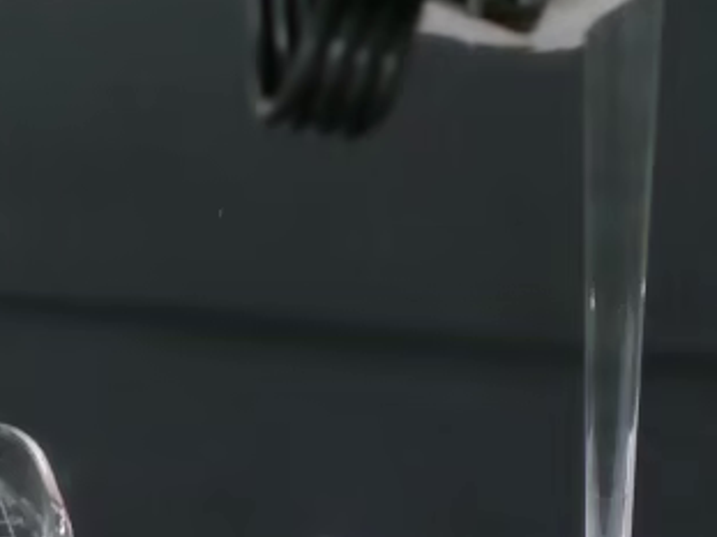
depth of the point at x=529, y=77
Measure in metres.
Close to 0.74 metres.

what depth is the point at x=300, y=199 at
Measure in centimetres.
That's 67 centimetres.

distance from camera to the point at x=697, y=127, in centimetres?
About 69 centimetres from the camera.

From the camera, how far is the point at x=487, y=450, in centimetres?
About 54 centimetres.

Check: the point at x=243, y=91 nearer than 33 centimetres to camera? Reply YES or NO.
NO

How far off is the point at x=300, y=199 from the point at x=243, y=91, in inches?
About 4 inches.

